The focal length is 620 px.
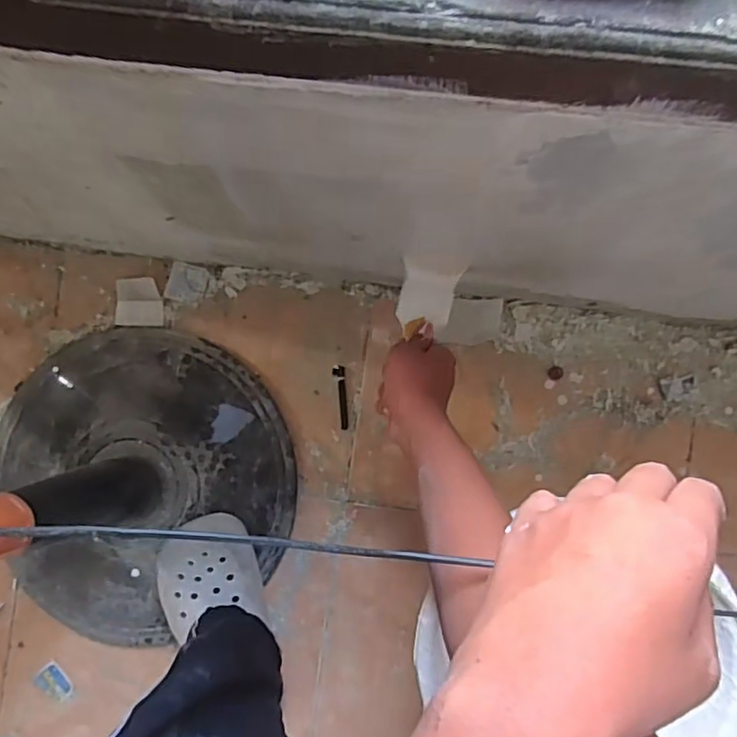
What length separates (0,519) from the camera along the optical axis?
0.41 metres

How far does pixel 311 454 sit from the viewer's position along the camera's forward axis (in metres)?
0.77

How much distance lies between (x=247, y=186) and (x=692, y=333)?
22.19 inches

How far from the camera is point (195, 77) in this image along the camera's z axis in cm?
33.2

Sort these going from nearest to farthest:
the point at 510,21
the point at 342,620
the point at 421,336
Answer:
the point at 510,21
the point at 421,336
the point at 342,620

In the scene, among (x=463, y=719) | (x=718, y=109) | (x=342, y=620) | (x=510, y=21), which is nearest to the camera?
(x=463, y=719)

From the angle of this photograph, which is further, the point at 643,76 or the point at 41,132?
the point at 41,132

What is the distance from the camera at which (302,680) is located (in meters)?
0.74

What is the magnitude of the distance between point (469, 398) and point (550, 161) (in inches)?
16.62

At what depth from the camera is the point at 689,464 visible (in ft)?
2.51

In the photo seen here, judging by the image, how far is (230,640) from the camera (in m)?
0.56

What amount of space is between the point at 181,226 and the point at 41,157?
173mm

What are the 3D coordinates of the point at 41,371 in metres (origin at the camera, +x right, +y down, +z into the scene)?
(-0.416, 0.005, 0.758)

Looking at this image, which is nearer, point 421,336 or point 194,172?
point 194,172

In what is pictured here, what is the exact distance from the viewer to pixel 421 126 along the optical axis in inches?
14.23

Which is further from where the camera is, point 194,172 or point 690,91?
point 194,172

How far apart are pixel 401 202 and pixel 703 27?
249mm

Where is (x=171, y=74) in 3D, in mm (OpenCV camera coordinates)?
(-106, -156, 333)

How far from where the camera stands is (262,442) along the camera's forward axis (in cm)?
73.7

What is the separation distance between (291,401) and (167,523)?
20.9 cm

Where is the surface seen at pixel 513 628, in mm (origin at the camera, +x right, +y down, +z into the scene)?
(53, 98, 231)

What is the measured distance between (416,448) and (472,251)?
7.38 inches

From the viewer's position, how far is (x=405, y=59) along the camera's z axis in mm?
296
